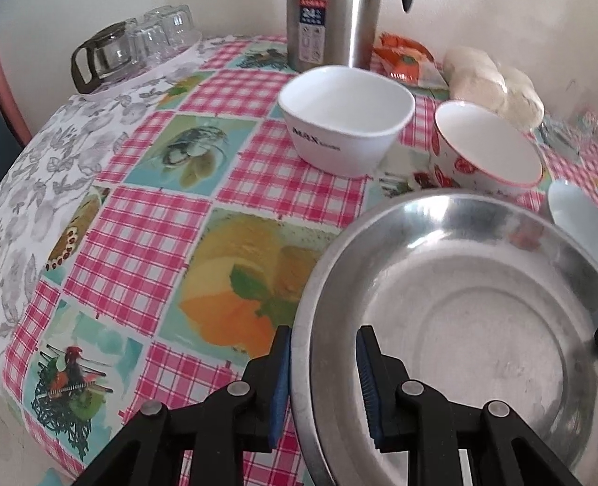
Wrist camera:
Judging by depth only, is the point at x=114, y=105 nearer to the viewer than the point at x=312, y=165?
No
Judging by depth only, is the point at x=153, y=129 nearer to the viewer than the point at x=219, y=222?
No
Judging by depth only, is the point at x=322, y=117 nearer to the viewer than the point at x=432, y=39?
Yes
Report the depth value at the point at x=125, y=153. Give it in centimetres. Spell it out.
Twenty-nine centimetres
